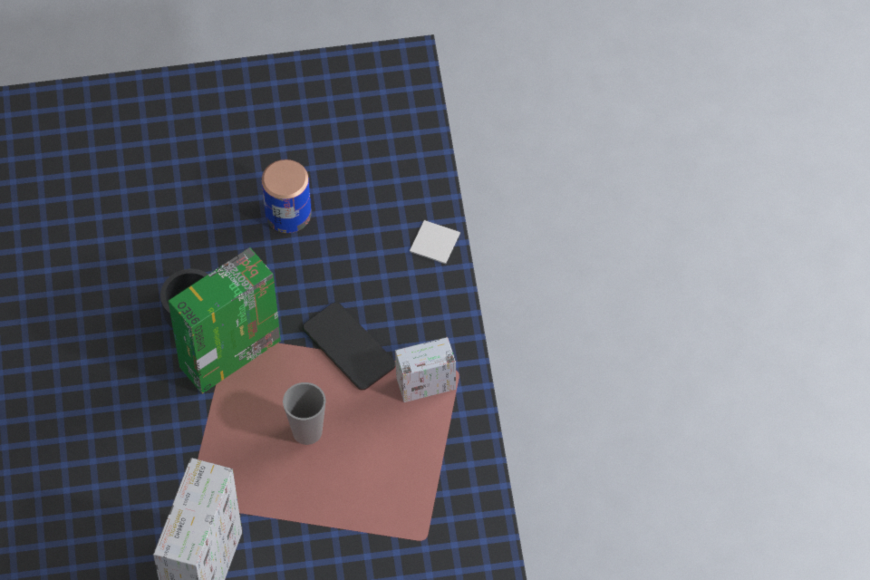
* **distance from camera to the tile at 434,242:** 4.77m
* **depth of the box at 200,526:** 4.29m
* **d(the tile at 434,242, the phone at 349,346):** 0.24m
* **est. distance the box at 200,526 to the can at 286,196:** 0.64m
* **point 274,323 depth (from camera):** 4.63m
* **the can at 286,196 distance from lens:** 4.70m
